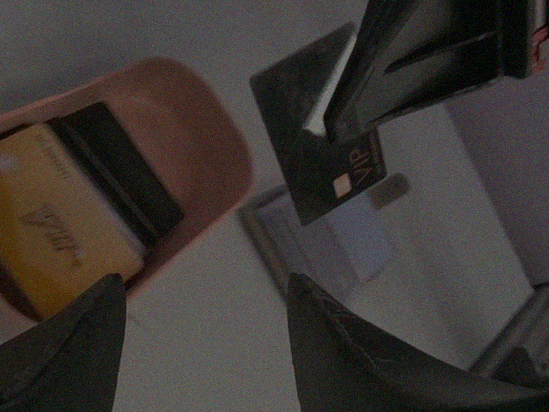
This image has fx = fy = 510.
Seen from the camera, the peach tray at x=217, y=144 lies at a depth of 32.0 cm.
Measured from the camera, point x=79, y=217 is 22.9 cm away.
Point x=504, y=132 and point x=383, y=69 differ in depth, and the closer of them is point x=383, y=69.
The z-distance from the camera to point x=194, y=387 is 28.0 cm.
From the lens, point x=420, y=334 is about 47.8 cm away.
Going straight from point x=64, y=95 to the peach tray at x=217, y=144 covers 10.4 cm.
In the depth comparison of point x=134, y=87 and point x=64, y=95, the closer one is point x=64, y=95.
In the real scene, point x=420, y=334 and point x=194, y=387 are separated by 26.6 cm, point to point.
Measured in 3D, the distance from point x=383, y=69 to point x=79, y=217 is 15.2 cm.
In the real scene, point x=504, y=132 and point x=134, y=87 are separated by 63.8 cm, point to point.
